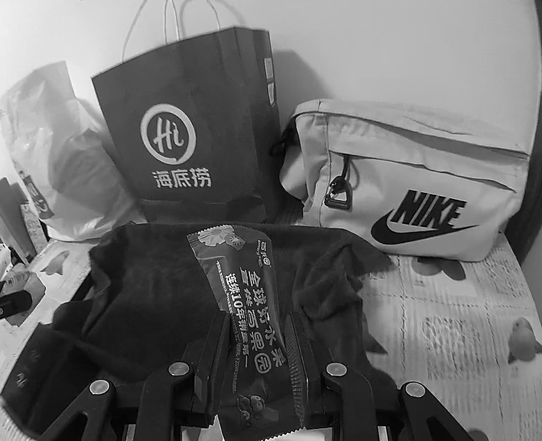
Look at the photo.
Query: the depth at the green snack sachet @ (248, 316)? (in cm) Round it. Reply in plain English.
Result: The green snack sachet @ (248, 316) is at a depth of 11 cm.
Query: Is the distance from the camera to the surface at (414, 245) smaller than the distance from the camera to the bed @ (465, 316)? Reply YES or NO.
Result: NO
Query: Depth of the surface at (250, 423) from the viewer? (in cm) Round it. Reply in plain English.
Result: The camera is separated from the surface at (250, 423) by 8 cm.
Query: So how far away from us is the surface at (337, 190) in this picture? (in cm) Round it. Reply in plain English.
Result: The z-distance from the camera to the surface at (337, 190) is 30 cm.
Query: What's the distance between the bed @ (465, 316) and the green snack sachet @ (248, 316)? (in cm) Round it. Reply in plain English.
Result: The bed @ (465, 316) and the green snack sachet @ (248, 316) are 27 cm apart.
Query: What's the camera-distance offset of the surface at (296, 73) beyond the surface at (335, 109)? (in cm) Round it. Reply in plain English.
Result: Depth-wise, the surface at (296, 73) exceeds the surface at (335, 109) by 8 cm.
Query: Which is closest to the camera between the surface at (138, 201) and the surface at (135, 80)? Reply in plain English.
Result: Looking at the surface at (138, 201) and the surface at (135, 80), the camera sits closer to the surface at (135, 80).
